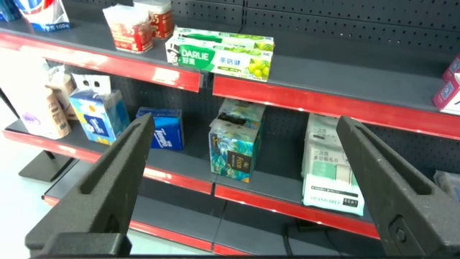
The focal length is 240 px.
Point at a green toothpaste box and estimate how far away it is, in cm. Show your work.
Location: (223, 58)
Opposite edges: (166, 49), (270, 67)
Apparent size = √((270 - 166)² + (67 - 49)²) = 106 px
Real size ≈ 21.9 cm
Depth = focal length · real size / apparent size = 240 · 21.9 / 106 = 49.6 cm
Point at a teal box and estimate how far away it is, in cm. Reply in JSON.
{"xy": [99, 108], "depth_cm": 75.4}
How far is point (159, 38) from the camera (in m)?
0.601
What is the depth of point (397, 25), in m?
0.612
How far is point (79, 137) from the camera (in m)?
0.909
